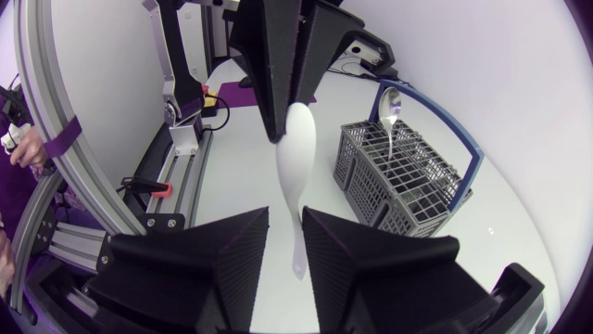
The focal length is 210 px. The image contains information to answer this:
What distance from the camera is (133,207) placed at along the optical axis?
1138 millimetres

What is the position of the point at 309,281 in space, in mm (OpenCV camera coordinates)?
(30, 179, 263)

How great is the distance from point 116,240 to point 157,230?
0.280 meters

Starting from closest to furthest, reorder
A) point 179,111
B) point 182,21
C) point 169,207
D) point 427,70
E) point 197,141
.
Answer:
1. point 169,207
2. point 179,111
3. point 197,141
4. point 427,70
5. point 182,21

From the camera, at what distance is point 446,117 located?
0.657 feet

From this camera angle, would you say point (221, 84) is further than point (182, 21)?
No

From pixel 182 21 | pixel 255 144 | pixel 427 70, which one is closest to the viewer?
pixel 255 144

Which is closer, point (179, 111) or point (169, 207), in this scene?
point (169, 207)

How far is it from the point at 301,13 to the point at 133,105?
1811 millimetres

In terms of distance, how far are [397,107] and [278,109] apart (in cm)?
26.2

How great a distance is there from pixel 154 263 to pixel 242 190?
0.359 metres

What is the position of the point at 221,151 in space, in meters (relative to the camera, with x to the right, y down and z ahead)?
(-0.158, -0.011, 0.486)

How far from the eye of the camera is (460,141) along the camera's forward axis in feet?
1.817

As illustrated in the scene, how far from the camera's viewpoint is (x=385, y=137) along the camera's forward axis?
0.329 metres

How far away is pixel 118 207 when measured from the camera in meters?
0.164

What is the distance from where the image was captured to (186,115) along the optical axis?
0.397 m

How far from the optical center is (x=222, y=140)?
521mm

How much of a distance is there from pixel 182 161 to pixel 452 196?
48.0cm

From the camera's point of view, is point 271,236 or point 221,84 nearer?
point 271,236

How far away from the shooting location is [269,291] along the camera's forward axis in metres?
0.250

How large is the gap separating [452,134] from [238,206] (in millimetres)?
737

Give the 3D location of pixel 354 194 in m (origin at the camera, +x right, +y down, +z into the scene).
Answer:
(0.114, 0.065, 0.346)

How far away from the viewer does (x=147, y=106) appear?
1582 millimetres
